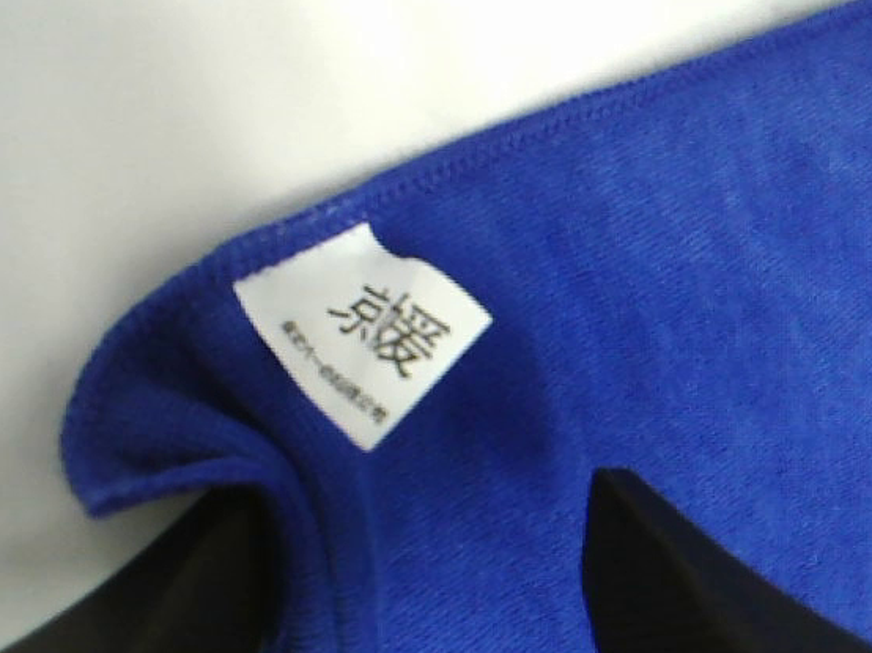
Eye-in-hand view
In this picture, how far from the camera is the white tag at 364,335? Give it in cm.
12 cm
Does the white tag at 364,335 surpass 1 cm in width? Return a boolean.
True
